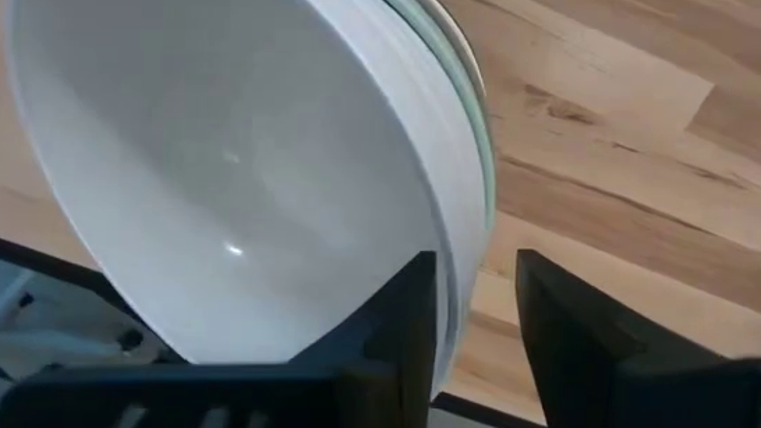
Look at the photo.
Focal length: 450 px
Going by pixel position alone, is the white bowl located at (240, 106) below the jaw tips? No.
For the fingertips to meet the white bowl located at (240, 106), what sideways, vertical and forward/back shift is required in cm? Left by 8.9 cm, then up by 2.5 cm, then forward by 8.3 cm.
